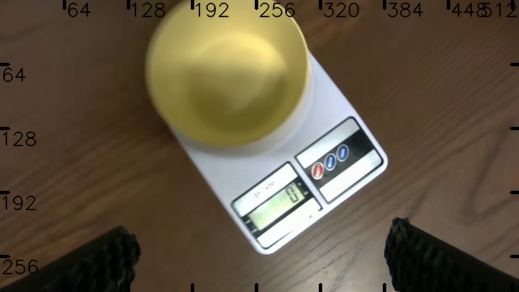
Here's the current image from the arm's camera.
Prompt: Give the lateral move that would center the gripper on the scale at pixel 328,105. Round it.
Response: 0.06 meters right

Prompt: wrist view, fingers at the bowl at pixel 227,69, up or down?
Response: up

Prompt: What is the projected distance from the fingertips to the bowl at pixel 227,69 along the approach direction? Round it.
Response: 0.17 meters

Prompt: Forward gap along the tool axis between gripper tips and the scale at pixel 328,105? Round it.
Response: 0.17 meters

